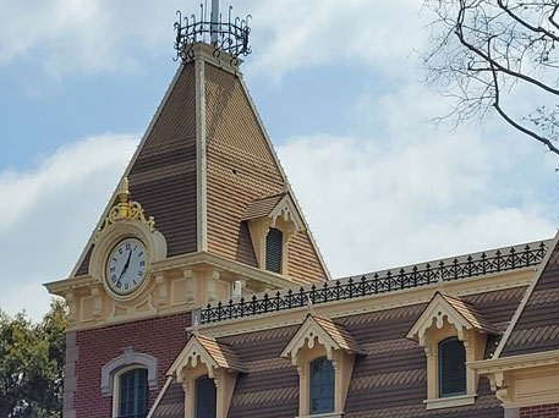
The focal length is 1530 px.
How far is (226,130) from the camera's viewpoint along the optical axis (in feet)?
119

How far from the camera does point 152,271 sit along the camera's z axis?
109 feet

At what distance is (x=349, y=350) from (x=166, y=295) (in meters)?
5.57

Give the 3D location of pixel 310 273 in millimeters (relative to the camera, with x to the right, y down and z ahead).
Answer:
(715, 1506, 35952)

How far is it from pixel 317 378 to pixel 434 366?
111 inches

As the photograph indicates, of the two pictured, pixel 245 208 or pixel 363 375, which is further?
pixel 245 208

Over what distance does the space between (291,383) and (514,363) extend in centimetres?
621

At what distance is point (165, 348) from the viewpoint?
32.8m

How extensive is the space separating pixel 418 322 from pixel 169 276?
7.12 metres

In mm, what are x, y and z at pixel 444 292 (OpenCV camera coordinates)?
(3018, 1534, 28126)

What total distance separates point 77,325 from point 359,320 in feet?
25.1

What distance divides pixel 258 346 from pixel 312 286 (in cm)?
168

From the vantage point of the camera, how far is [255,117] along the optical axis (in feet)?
123

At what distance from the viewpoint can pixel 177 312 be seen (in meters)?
32.9

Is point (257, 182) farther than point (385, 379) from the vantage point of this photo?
Yes

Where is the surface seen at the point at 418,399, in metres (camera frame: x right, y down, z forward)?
(2.53, 3.46, 27.87)

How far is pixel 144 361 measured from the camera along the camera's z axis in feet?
108

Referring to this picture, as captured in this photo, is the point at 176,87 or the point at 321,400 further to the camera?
the point at 176,87

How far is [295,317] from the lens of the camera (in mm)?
30875

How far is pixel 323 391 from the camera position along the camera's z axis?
29.5 meters

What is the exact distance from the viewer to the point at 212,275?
1295 inches
